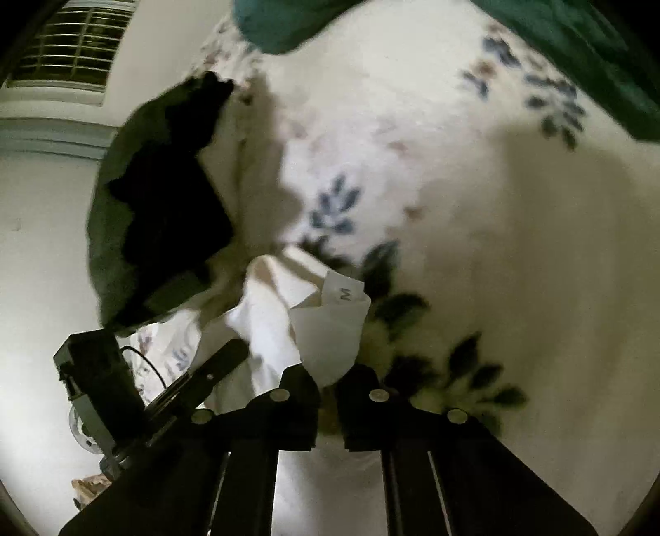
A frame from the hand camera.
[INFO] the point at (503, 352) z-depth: 92 mm
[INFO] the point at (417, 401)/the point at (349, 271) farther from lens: The point at (349, 271)
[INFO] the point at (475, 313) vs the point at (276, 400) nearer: The point at (276, 400)
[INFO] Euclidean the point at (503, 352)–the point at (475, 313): 24 mm
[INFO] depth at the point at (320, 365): 104 mm
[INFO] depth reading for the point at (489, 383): 94 mm
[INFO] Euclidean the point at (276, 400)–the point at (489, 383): 96 mm
